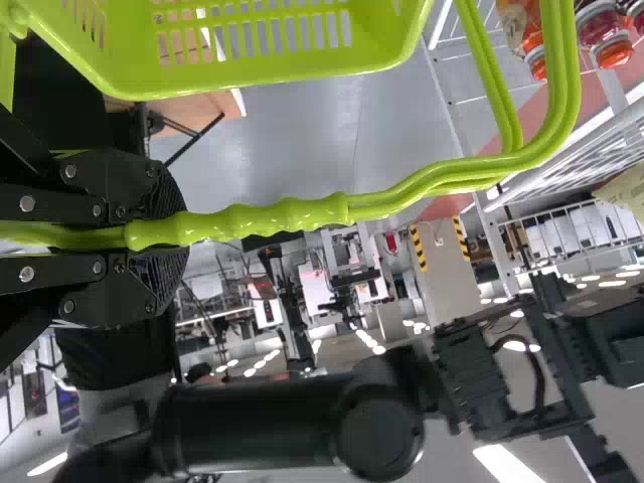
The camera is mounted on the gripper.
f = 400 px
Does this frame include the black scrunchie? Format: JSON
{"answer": false}
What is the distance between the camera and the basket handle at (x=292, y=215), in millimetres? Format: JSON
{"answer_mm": 175}
